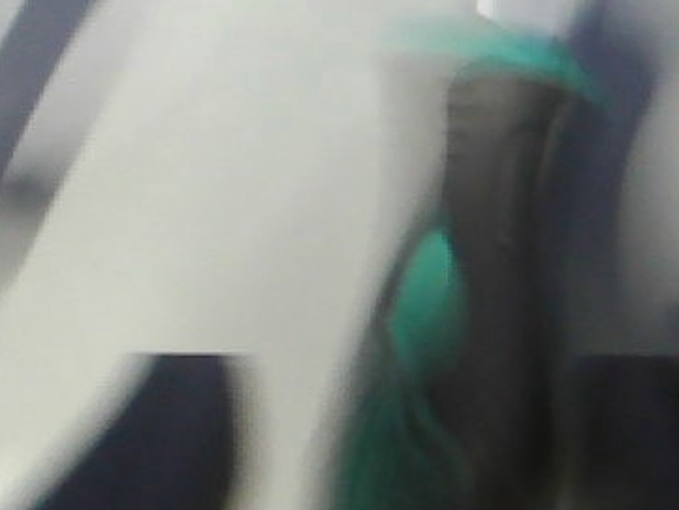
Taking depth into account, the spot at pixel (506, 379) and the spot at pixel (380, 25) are 10.2 centimeters apart.
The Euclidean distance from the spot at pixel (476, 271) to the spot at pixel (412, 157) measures 6.4 centimeters.
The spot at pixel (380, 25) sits 19.4 centimeters from the camera.
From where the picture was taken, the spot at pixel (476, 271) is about 12.1 centimeters away.
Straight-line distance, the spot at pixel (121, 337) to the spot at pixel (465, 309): 10.4 centimeters.
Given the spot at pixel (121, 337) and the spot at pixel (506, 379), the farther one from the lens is the spot at pixel (121, 337).
